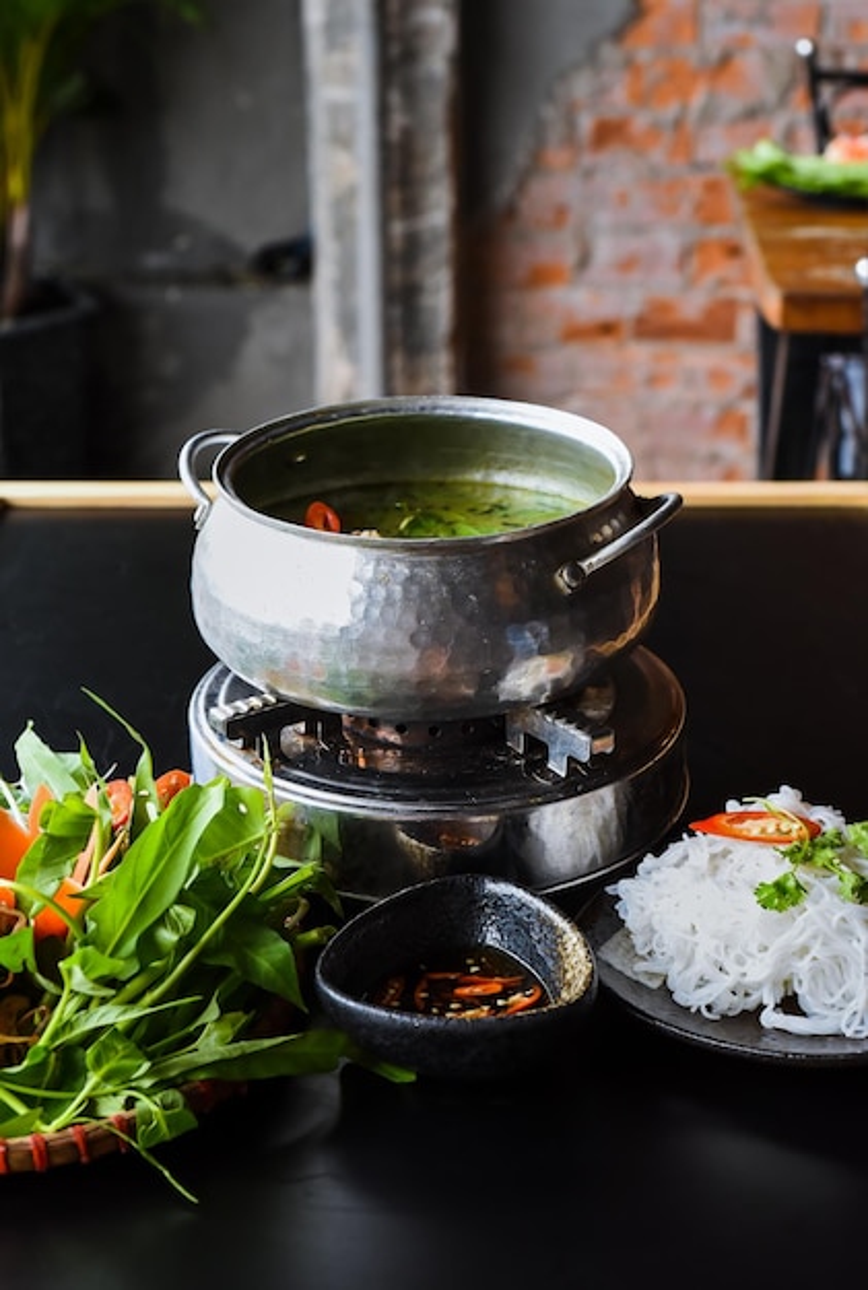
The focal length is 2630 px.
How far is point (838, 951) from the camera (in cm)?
107.9
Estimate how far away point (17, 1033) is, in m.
1.053
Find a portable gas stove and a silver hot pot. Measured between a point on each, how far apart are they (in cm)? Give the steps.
Portable gas stove: at (466, 779), depth ≈ 115.3 cm
Silver hot pot: at (419, 586), depth ≈ 112.3 cm
Difference in the image plane ≈ 8.7 cm
Depth difference = 115.3 - 112.3 = 3.0 cm
Total distance = √(difference in the image plane² + depth difference²) = √(8.7² + 3.0²) = 9.2 cm
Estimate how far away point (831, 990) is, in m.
1.074
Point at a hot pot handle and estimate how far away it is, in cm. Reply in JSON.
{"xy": [621, 540], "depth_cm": 114.1}
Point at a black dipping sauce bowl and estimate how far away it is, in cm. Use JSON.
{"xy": [446, 940], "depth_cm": 110.9}
